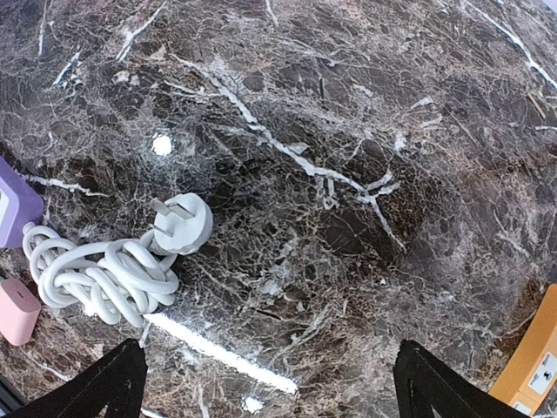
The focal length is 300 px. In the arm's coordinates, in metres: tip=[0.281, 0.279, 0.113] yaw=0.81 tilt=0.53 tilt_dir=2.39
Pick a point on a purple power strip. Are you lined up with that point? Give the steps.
Purple power strip: at (22, 206)
Going straight down, the gripper lands at: (272, 299)
Error right in the image ≈ -0.194 m
Error up in the image ≈ 0.063 m
Image right, in the arm's axes = (cos(yaw), sin(yaw)) = (cos(0.81), sin(0.81)) = (0.689, 0.724)
Image up, in the arm's axes = (-sin(yaw), cos(yaw)) = (-0.724, 0.689)
Move = error right · image right + error up · image up = -0.194 · (0.689, 0.724) + 0.063 · (-0.724, 0.689) = (-0.179, -0.097) m
New position = tip + move = (0.281, 0.279) + (-0.179, -0.097) = (0.102, 0.182) m
Distance to move = √((-0.179)² + (-0.097)²) = 0.204 m
Lined up (within 0.02 m)? 0.204 ≥ 0.02, so no
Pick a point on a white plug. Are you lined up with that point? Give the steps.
White plug: at (183, 225)
Going straight down, the gripper lands at: (272, 299)
Error right in the image ≈ -0.048 m
Error up in the image ≈ 0.049 m
Image right, in the arm's axes = (cos(yaw), sin(yaw)) = (cos(0.81), sin(0.81)) = (0.689, 0.724)
Image up, in the arm's axes = (-sin(yaw), cos(yaw)) = (-0.724, 0.689)
Move = error right · image right + error up · image up = -0.048 · (0.689, 0.724) + 0.049 · (-0.724, 0.689) = (-0.069, -0.001) m
New position = tip + move = (0.281, 0.279) + (-0.069, -0.001) = (0.212, 0.278) m
Distance to move = √((-0.069)² + (-0.001)²) = 0.069 m
Lined up (within 0.02 m)? 0.069 ≥ 0.02, so no
